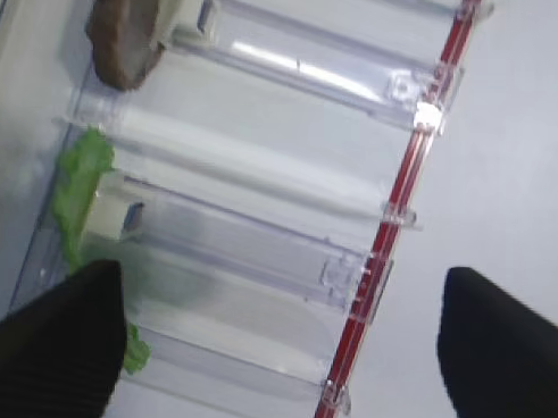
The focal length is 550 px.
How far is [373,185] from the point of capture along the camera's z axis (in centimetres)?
30.3

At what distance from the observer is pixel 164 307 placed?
31.2 cm

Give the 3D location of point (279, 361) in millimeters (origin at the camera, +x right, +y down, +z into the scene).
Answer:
(0, 84, 313)

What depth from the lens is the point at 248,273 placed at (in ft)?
1.015

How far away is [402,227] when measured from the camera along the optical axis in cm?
30.5

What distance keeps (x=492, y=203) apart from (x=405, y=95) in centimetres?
7.6

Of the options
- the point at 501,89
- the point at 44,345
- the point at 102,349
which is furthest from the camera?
the point at 501,89

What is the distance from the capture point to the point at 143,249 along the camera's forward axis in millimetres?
309

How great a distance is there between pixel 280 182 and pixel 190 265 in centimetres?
6.8

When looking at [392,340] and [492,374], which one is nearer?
[492,374]

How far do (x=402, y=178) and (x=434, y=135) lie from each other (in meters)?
0.029

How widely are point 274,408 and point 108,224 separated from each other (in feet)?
0.471

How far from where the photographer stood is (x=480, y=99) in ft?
0.976

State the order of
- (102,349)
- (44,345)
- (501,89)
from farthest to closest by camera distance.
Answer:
(501,89) → (102,349) → (44,345)

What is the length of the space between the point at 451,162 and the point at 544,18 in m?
0.092

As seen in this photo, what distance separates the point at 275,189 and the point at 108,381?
19.8cm

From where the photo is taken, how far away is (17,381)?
78 mm

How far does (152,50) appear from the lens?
0.788ft

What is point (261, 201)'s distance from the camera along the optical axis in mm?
306

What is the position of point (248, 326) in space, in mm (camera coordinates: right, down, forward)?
(-17, 65, 312)

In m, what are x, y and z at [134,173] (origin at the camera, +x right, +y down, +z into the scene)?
(-0.079, -0.020, 0.306)

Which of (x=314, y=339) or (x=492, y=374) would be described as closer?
(x=492, y=374)

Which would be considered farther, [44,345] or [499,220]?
[499,220]
